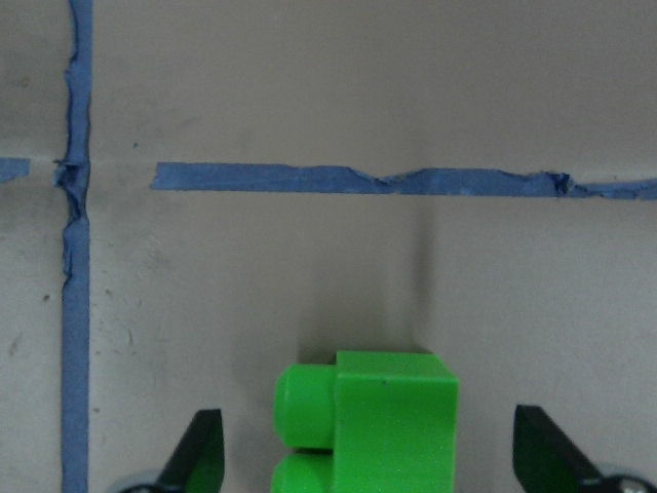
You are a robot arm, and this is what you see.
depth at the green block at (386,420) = 146 mm
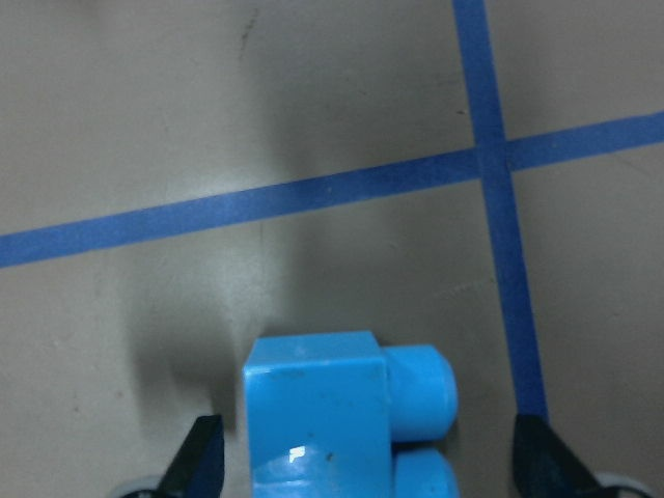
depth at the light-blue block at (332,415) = 127 mm
